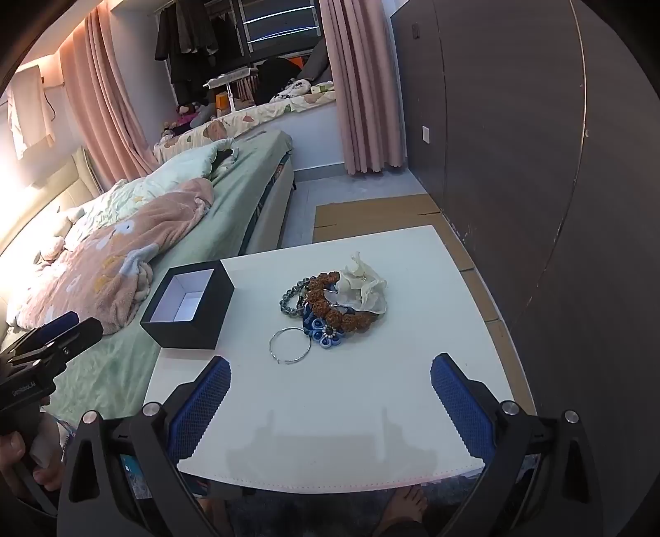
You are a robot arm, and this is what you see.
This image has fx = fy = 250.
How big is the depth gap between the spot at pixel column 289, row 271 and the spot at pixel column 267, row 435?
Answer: 17.6 centimeters
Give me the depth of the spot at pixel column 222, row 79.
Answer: 128.7 centimeters
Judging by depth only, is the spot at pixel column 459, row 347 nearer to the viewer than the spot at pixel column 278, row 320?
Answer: yes
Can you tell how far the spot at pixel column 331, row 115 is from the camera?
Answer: 148.1 centimeters
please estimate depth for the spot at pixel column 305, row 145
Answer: 163.1 centimeters
